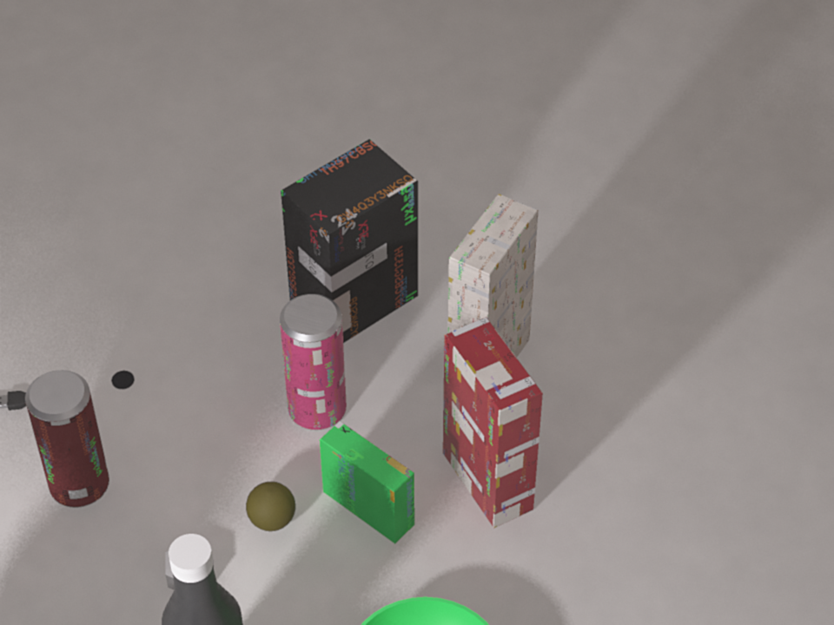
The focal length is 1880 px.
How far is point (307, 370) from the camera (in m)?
1.617
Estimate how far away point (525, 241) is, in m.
1.621
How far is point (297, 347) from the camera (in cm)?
159.7
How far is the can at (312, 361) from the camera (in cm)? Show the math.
Actual size: about 5.1 cm
Opposite edges: (284, 363), (343, 360)
Apparent size = sqrt((343 - 284)^2 + (363 - 360)^2) = 59 px
Depth = focal length * actual size / apparent size = 1880 * 5.1 / 59 = 162.5 cm
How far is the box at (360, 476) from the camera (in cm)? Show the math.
Actual size: about 10.0 cm
Opposite edges: (319, 447), (414, 515)
Apparent size = sqrt((414 - 319)^2 + (515 - 447)^2) = 117 px
Depth = focal length * actual size / apparent size = 1880 * 10.0 / 117 = 160.7 cm
